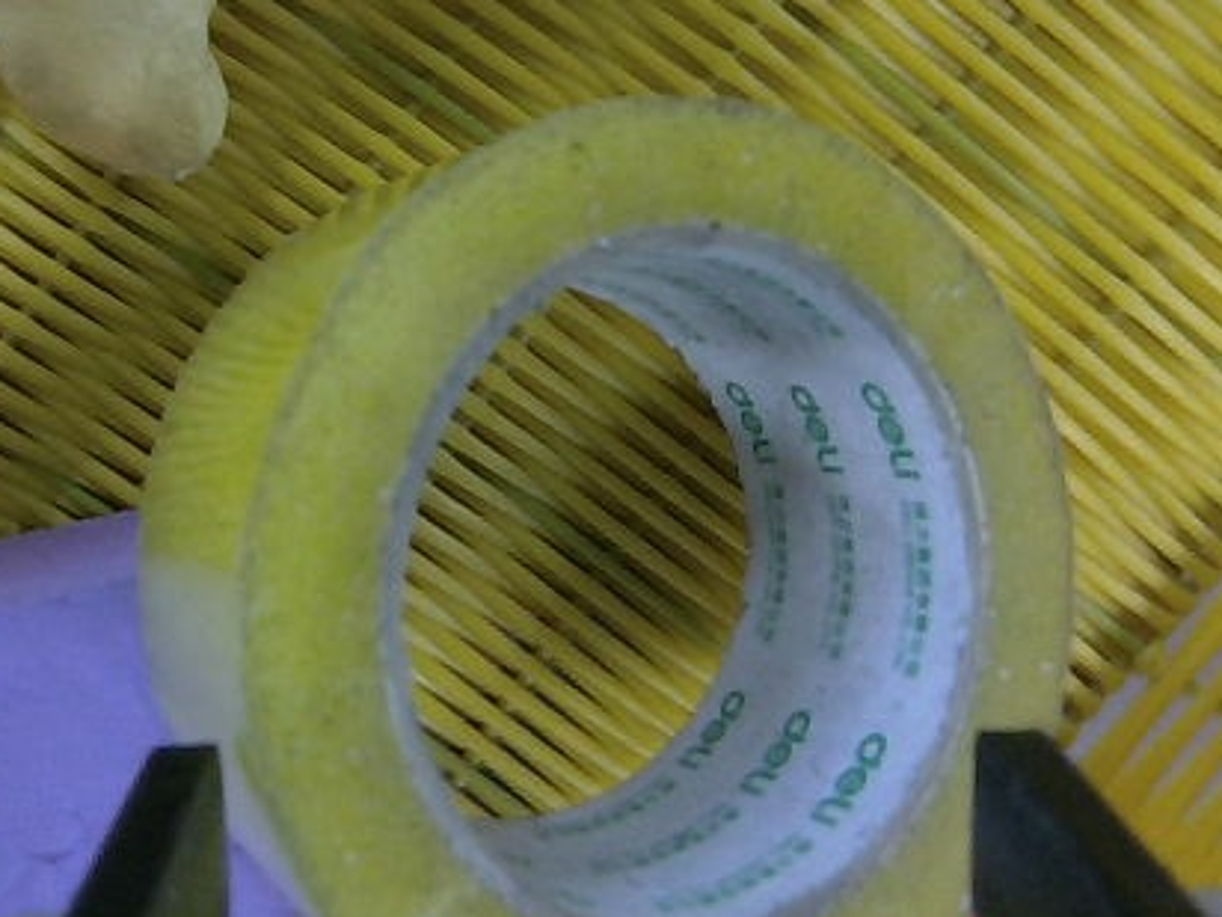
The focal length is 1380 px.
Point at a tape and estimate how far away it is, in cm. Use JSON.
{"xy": [784, 850], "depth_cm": 17.4}
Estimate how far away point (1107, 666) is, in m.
0.229
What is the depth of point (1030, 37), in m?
0.215
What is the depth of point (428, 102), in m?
0.223
